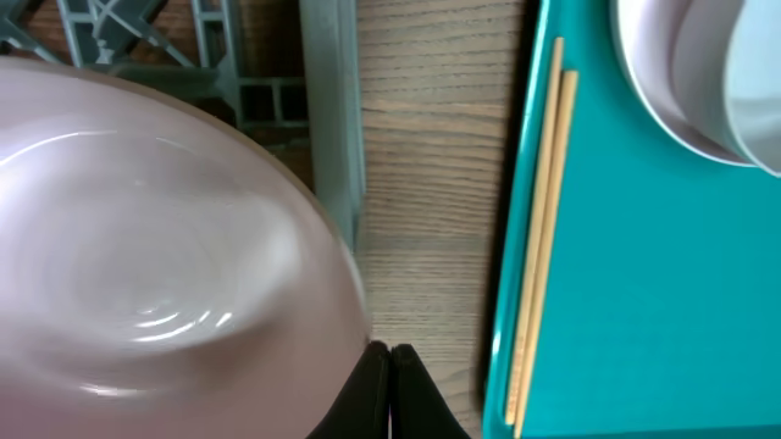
the teal tray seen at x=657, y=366 side relative to gripper (left/right) - right
lens-to-teal tray distance - 10.7 in
